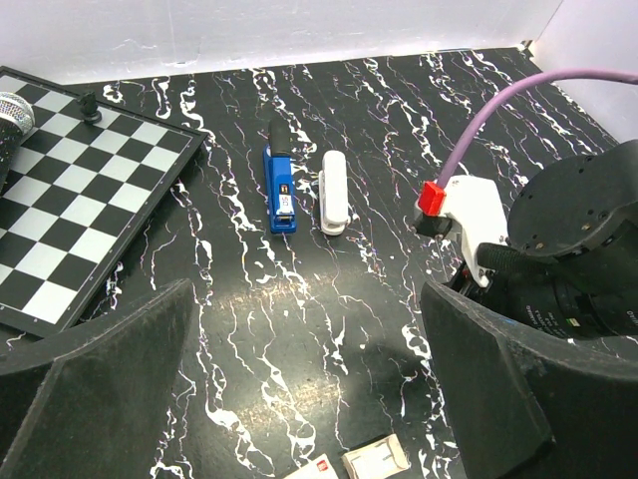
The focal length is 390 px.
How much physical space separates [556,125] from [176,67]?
26.78 inches

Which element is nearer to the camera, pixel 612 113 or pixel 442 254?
pixel 442 254

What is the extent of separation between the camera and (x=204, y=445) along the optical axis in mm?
349

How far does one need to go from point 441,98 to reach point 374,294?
1.422ft

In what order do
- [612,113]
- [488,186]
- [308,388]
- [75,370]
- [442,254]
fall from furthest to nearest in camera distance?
1. [612,113]
2. [442,254]
3. [308,388]
4. [488,186]
5. [75,370]

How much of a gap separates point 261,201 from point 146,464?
1.382 feet

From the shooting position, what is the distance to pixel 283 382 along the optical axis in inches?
15.36

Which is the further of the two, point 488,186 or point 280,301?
point 280,301

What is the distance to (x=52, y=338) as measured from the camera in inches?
3.52

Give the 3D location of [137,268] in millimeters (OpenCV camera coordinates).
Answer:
(-195, 29, 434)

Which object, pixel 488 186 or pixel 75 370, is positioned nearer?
pixel 75 370

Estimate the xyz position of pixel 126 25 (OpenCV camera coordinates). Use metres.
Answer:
(-0.272, -0.318, 0.565)

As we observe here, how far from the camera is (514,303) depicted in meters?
0.264

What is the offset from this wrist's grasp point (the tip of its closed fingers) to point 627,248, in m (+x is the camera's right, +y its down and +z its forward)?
(0.149, -0.015, 0.030)

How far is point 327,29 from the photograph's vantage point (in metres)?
0.685

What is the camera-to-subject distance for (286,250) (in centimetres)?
47.7

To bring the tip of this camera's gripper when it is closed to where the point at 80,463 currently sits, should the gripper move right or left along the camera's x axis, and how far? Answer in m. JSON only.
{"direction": "left", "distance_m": 0.046}

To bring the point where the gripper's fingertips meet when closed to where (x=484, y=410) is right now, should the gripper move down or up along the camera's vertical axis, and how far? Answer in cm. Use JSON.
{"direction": "down", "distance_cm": 2.3}

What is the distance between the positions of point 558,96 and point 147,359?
912mm

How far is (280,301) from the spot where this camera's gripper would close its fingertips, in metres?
0.295

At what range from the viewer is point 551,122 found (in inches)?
28.15

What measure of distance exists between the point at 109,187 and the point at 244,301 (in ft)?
0.710

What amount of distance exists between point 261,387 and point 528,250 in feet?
0.920

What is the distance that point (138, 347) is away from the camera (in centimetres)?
10.4

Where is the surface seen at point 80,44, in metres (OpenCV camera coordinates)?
(-0.338, -0.289, 0.564)

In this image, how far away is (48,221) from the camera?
0.427 meters

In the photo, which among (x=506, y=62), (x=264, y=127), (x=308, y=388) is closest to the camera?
(x=308, y=388)
